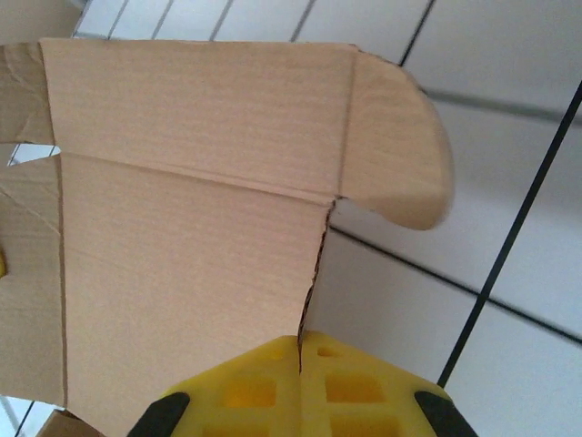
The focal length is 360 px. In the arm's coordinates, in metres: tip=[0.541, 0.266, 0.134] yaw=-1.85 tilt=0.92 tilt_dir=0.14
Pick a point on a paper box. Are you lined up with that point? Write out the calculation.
Paper box: at (160, 245)
Spot straight below the gripper: (404, 353)
Error right in the image ~ -0.074 m
Error up in the image ~ 0.045 m
Image right, in the arm's axes = (cos(yaw), sin(yaw)) = (cos(-1.85), sin(-1.85)) = (-0.276, -0.961)
Image up, in the arm's axes = (-sin(yaw), cos(yaw)) = (0.961, -0.276)
Move = error right * image right + error up * image up = -0.074 * (-0.276, -0.961) + 0.045 * (0.961, -0.276) = (0.064, 0.059) m
New position = tip + move = (0.541, 0.266) + (0.064, 0.059) = (0.605, 0.325) m
Distance to move = sqrt(0.064**2 + 0.059**2) = 0.087 m
Lined up (within 0.02 m)? 0.087 >= 0.02, so no
